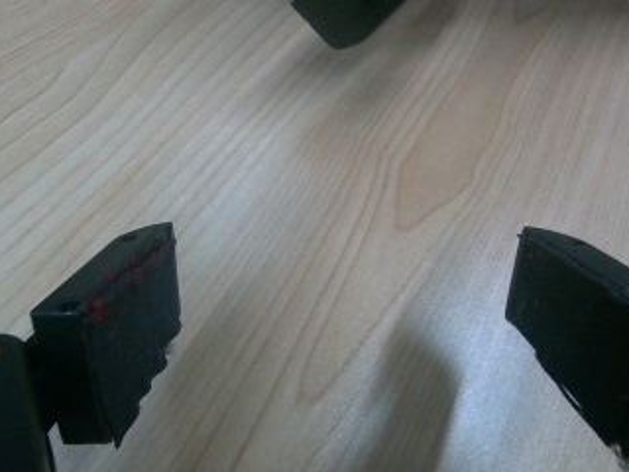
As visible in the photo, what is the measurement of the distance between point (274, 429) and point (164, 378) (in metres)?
0.03

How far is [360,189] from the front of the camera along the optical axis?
139 millimetres

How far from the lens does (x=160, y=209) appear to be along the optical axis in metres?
0.13

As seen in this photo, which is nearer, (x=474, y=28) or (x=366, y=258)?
(x=366, y=258)

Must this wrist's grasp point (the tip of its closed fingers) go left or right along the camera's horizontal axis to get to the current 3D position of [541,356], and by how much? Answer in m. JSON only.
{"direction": "right", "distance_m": 0.039}

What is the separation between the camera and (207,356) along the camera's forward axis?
0.357ft

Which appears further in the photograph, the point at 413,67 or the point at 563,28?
the point at 563,28

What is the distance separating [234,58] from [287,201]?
0.221ft

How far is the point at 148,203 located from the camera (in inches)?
5.05

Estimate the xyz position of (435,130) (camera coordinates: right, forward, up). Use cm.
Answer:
(4.4, 15.5, 3.8)

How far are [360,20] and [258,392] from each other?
0.359ft

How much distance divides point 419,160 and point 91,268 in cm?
11.1

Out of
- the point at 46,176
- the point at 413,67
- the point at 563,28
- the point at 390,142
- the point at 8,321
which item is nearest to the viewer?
the point at 8,321

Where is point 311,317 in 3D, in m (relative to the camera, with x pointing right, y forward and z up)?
(-0.001, 0.117, -0.022)

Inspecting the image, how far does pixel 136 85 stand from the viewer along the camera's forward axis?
150mm

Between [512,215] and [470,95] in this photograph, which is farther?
[470,95]

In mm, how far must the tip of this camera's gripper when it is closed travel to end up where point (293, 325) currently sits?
21

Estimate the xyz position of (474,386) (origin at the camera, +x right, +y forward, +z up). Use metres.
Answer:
(0.042, 0.113, -0.040)

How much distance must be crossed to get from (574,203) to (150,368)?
0.465ft

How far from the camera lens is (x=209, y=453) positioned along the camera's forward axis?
98 millimetres

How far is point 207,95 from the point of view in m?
0.15

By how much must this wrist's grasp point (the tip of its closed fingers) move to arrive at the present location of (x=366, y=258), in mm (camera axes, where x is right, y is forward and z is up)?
(8, 14, 1)

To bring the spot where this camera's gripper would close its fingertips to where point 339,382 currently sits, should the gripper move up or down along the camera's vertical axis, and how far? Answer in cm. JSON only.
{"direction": "down", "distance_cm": 3.0}

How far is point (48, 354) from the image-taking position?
0.06 m

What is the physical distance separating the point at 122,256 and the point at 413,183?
0.10 m

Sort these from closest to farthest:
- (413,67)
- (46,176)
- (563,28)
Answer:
(46,176), (413,67), (563,28)

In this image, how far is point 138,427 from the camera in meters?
0.10
